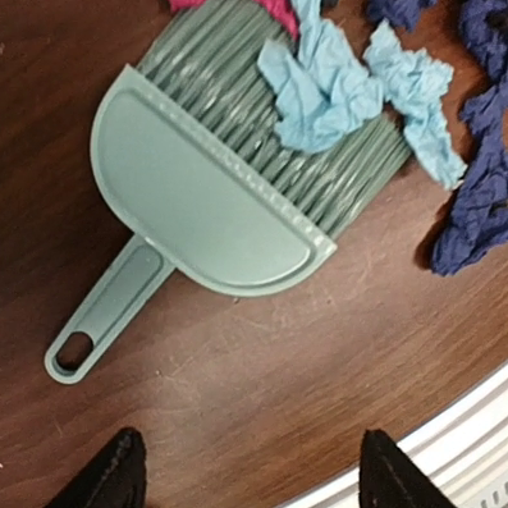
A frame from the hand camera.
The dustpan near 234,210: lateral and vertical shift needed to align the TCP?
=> left: 0.3 inches, up: 0.8 inches
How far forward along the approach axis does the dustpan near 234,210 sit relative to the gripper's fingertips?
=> around 4.1 inches
